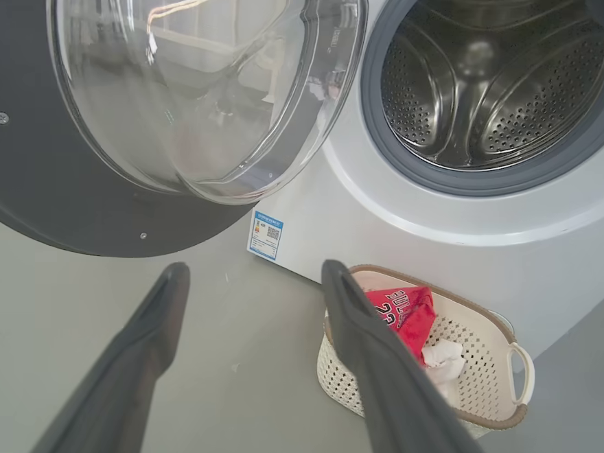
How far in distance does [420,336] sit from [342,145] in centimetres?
32.9

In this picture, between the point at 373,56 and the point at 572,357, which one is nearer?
the point at 373,56

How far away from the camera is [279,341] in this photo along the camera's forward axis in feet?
2.14

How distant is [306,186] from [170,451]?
48.2cm

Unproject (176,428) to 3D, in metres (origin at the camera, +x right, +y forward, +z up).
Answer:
(-0.188, 0.487, -0.304)

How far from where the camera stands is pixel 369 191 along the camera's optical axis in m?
0.62

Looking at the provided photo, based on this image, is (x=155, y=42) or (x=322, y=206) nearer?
(x=155, y=42)

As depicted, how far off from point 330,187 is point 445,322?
1.070 feet

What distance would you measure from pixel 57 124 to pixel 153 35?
3.86 inches

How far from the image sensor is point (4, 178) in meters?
0.21

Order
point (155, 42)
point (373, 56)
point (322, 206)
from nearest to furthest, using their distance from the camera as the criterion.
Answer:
point (155, 42)
point (373, 56)
point (322, 206)

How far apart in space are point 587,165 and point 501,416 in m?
0.37

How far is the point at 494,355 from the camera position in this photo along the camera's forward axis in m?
0.61

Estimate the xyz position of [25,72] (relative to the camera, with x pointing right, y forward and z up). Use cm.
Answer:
(-18.1, 19.1, 10.2)

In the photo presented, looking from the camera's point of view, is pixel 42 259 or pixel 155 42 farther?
pixel 42 259

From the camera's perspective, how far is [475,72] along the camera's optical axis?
71.3 centimetres

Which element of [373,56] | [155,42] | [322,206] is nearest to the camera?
[155,42]

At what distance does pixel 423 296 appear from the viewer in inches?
21.60

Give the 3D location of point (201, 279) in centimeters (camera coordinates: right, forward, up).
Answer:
(-22.4, 72.9, -11.8)

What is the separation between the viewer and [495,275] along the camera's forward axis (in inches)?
23.83

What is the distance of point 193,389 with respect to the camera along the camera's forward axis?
0.54 meters

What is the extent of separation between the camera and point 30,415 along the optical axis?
447 mm

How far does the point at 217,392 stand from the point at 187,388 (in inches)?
2.02
